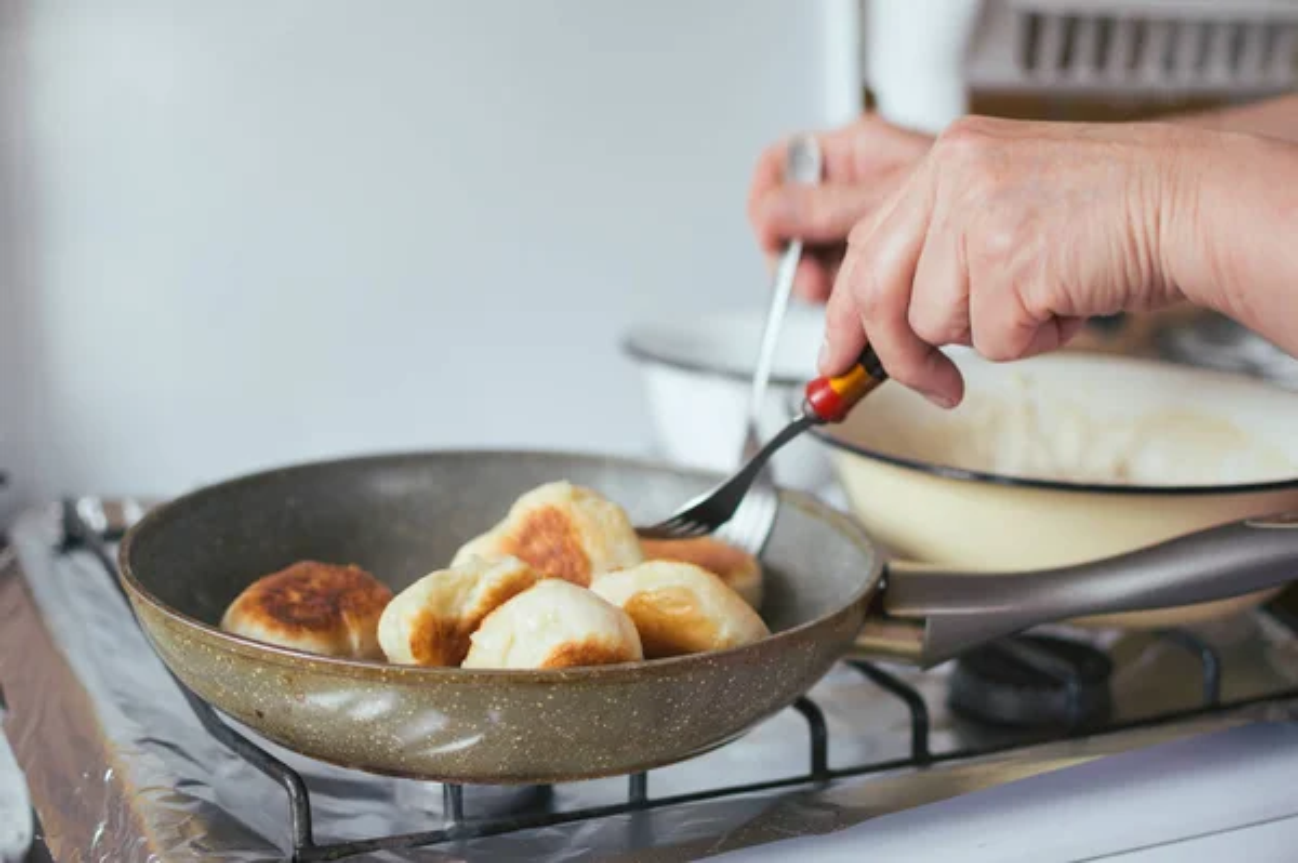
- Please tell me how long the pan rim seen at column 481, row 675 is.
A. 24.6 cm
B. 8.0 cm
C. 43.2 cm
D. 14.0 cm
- A
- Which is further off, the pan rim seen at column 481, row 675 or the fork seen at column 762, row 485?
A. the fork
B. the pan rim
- A
